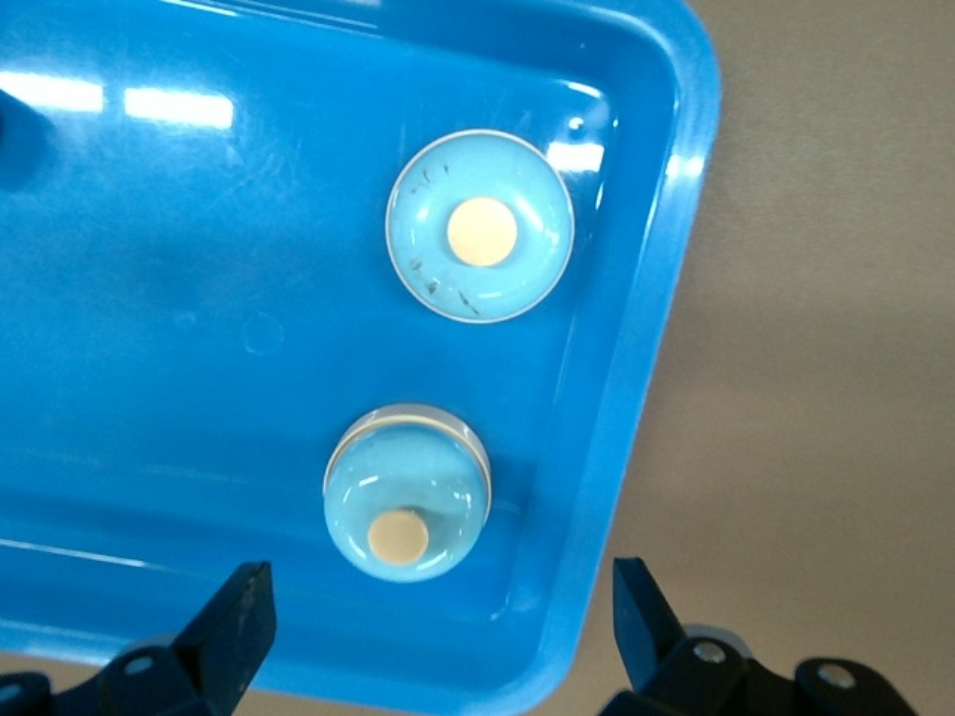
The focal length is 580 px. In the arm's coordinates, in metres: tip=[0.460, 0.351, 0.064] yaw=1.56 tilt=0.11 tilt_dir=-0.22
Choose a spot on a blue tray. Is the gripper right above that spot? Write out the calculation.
Blue tray: at (206, 312)
Spot straight below the gripper: (449, 519)
Gap right in the image ≈ -0.091 m
Gap up in the image ≈ 0.065 m
Image right, in the arm's axes = (cos(yaw), sin(yaw)) = (cos(1.56), sin(1.56)) = (0.011, 1.000)
Image up, in the arm's axes = (-sin(yaw), cos(yaw)) = (-1.000, 0.011)
Move = gap right × image right + gap up × image up = -0.091 × (0.011, 1.000) + 0.065 × (-1.000, 0.011) = (-0.066, -0.090) m
New position = tip + move = (0.460, 0.351) + (-0.066, -0.090) = (0.394, 0.261) m
Length of the move = √((-0.066)² + (-0.090)²) = 0.112 m
Lined up (within 0.02 m)? 0.112 ≥ 0.02, so no
